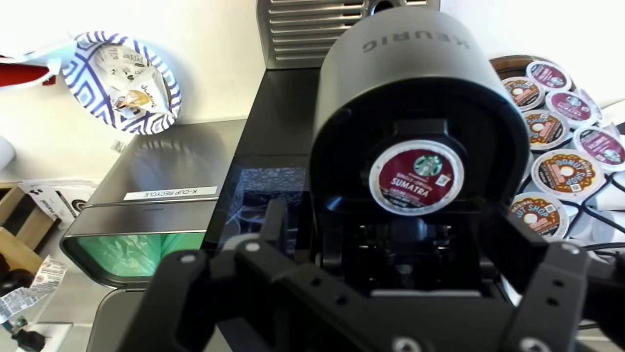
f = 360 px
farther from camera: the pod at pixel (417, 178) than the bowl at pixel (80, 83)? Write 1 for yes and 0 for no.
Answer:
0
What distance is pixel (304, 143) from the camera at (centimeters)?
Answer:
32.9 cm.
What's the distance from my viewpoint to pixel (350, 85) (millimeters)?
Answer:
184 mm.
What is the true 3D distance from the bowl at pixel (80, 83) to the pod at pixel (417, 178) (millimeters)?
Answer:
490 mm.
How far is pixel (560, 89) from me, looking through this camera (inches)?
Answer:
15.6 in.
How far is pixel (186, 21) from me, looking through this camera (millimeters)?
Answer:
446 mm.
